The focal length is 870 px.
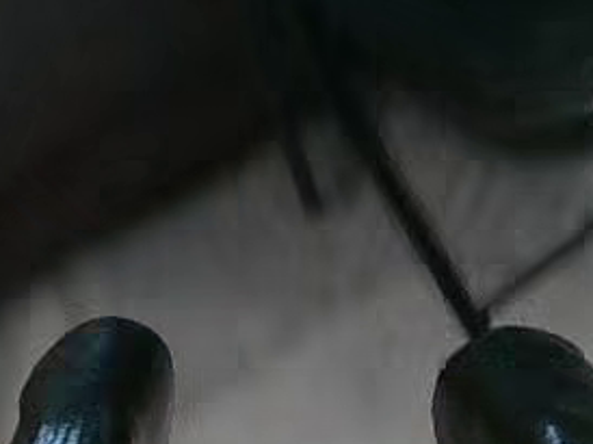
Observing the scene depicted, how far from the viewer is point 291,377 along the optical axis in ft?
2.86

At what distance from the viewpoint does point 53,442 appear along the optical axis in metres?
0.07

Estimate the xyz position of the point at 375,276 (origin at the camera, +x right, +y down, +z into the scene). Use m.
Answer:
(0.082, 0.059, 0.913)

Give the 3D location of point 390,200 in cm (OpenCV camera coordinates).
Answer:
(6.8, -1.4, 64.9)

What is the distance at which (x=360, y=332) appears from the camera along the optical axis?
0.88 m

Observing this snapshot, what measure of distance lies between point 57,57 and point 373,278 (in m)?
0.39

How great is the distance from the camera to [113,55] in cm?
86.9

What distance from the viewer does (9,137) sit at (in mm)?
870

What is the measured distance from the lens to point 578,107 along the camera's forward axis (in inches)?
14.08

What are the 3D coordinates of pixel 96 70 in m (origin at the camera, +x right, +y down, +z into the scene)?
(-0.200, -0.149, 0.873)

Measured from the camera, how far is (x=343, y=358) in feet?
2.84

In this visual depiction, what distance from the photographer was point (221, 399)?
88.3 centimetres

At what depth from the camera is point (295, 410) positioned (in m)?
0.85
